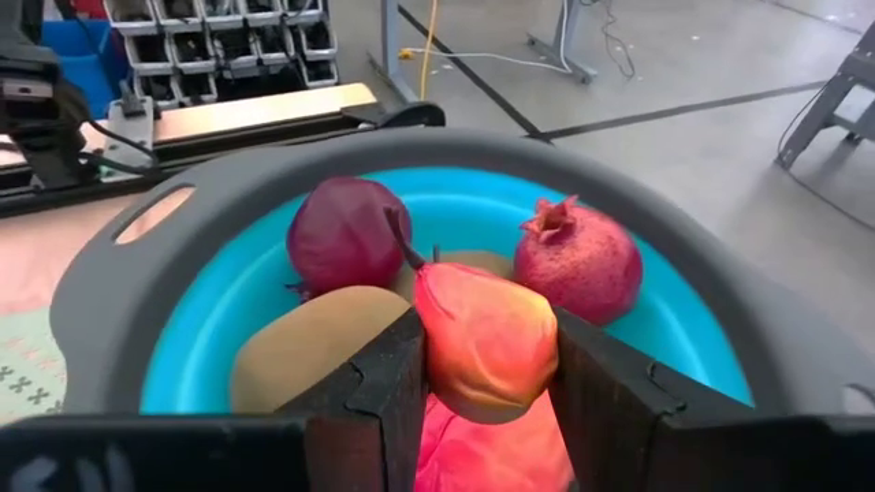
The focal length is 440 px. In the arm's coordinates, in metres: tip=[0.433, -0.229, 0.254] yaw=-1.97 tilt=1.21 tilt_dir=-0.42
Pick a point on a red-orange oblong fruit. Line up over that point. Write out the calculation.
Red-orange oblong fruit: at (484, 335)
Going straight down, the gripper lands at: (481, 320)
Offset right in the image ~ -0.003 m
Offset up in the image ~ -0.016 m
Image right, in the arm's axes = (cos(yaw), sin(yaw)) = (cos(-1.97), sin(-1.97)) = (-0.389, -0.921)
Image up, in the arm's axes = (-sin(yaw), cos(yaw)) = (0.921, -0.389)
Move = offset right * image right + offset up * image up = -0.003 * (-0.389, -0.921) + (-0.016) * (0.921, -0.389) = (-0.014, 0.009) m
New position = tip + move = (0.433, -0.229) + (-0.014, 0.009) = (0.419, -0.220) m
Length of the move = sqrt((-0.014)**2 + 0.009**2) = 0.017 m
Lined up to begin with (within 0.02 m)? 0.017 < 0.02, so yes
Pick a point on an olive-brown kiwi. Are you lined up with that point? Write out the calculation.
Olive-brown kiwi: at (309, 354)
Going straight down, the gripper lands at: (481, 320)
Offset right in the image ~ -0.047 m
Offset up in the image ~ 0.004 m
Image right, in the arm's axes = (cos(yaw), sin(yaw)) = (cos(-1.97), sin(-1.97)) = (-0.389, -0.921)
Image up, in the arm's axes = (-sin(yaw), cos(yaw)) = (0.921, -0.389)
Move = offset right * image right + offset up * image up = -0.047 * (-0.389, -0.921) + 0.004 * (0.921, -0.389) = (0.022, 0.042) m
New position = tip + move = (0.433, -0.229) + (0.022, 0.042) = (0.455, -0.187) m
Length of the move = sqrt(0.022**2 + 0.042**2) = 0.047 m
Lined up (within 0.02 m)? 0.047 >= 0.02, so no
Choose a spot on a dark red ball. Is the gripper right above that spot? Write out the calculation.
Dark red ball: at (342, 234)
Going straight down, the gripper lands at: (481, 320)
Offset right in the image ~ -0.043 m
Offset up in the image ~ 0.046 m
Image right, in the arm's axes = (cos(yaw), sin(yaw)) = (cos(-1.97), sin(-1.97)) = (-0.389, -0.921)
Image up, in the arm's axes = (-sin(yaw), cos(yaw)) = (0.921, -0.389)
Move = offset right * image right + offset up * image up = -0.043 * (-0.389, -0.921) + 0.046 * (0.921, -0.389) = (0.059, 0.022) m
New position = tip + move = (0.433, -0.229) + (0.059, 0.022) = (0.492, -0.207) m
Length of the move = sqrt(0.059**2 + 0.022**2) = 0.063 m
Lined up (within 0.02 m)? 0.063 >= 0.02, so no
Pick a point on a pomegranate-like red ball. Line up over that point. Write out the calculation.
Pomegranate-like red ball: at (576, 258)
Going straight down, the gripper lands at: (481, 320)
Offset right in the image ~ 0.037 m
Offset up in the image ~ 0.039 m
Image right, in the arm's axes = (cos(yaw), sin(yaw)) = (cos(-1.97), sin(-1.97)) = (-0.389, -0.921)
Image up, in the arm's axes = (-sin(yaw), cos(yaw)) = (0.921, -0.389)
Move = offset right * image right + offset up * image up = 0.037 * (-0.389, -0.921) + 0.039 * (0.921, -0.389) = (0.022, -0.049) m
New position = tip + move = (0.433, -0.229) + (0.022, -0.049) = (0.455, -0.278) m
Length of the move = sqrt(0.022**2 + (-0.049)**2) = 0.054 m
Lined up to begin with (within 0.02 m)? 0.054 >= 0.02, so no
